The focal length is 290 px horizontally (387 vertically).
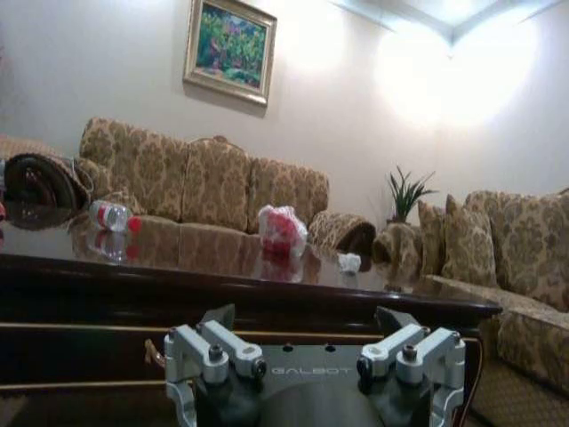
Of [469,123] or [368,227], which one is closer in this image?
[368,227]

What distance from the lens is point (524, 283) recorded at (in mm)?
1753

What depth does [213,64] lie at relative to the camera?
2687mm

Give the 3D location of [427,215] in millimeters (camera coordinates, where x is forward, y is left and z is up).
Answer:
(1934, -936, 7)

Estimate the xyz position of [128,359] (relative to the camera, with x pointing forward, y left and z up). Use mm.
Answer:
(636, 353, -238)

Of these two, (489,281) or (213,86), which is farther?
(213,86)

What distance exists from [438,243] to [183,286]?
174.8cm

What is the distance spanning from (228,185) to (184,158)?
1.276ft

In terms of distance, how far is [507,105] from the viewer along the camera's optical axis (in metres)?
2.827

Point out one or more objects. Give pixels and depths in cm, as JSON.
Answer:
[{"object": "framed painting", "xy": [228, 45], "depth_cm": 271.5}]

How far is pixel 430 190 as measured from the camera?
3.431 metres

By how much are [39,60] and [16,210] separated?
1.945 meters

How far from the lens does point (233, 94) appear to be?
2.747 meters

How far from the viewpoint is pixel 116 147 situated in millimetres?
2190

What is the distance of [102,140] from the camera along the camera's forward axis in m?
2.159

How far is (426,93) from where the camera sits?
3507mm

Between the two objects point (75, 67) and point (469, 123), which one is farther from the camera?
point (469, 123)

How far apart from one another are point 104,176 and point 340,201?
7.250ft
